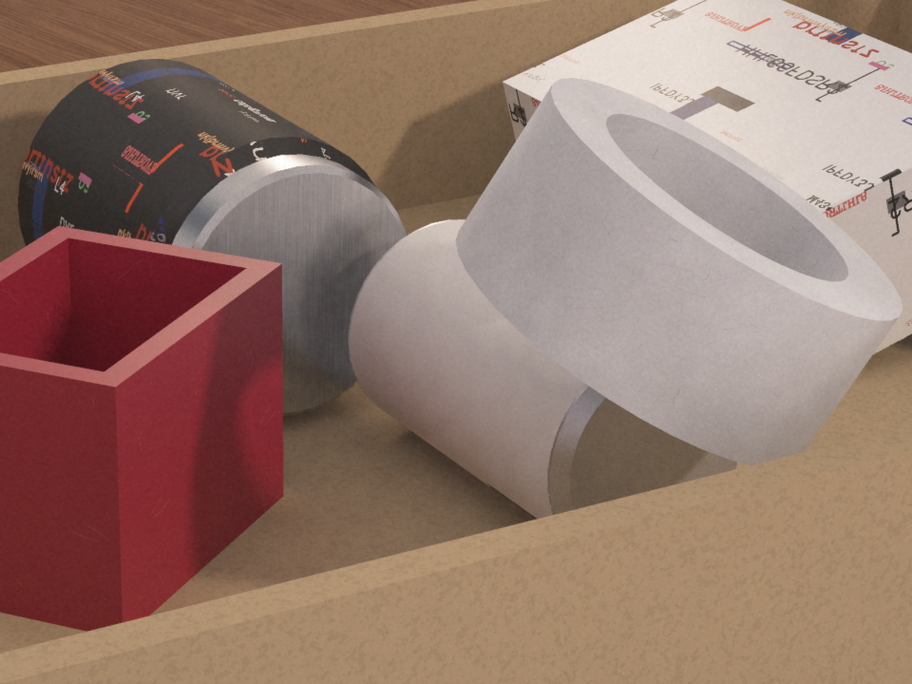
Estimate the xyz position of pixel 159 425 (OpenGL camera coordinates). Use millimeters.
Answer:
(-79, -22, -812)

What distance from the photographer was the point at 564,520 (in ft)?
2.36

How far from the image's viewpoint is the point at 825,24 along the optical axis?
1071 millimetres

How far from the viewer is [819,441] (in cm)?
93.9

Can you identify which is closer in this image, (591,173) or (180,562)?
(591,173)

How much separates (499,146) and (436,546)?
45.5 centimetres

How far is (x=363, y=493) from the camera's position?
2.950 ft

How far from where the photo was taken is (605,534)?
71.5 cm

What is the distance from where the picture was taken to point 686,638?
74.0cm

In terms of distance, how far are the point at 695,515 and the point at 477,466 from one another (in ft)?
0.51

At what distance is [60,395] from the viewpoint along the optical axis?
792 mm

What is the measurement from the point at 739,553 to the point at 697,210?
0.13 m

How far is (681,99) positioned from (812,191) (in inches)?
3.61

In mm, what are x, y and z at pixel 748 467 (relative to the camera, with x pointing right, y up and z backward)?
(72, -31, -748)

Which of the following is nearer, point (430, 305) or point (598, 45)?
point (430, 305)

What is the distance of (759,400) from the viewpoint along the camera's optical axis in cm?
76.7

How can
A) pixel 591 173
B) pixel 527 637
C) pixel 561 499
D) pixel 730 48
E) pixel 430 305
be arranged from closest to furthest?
pixel 527 637 → pixel 591 173 → pixel 561 499 → pixel 430 305 → pixel 730 48
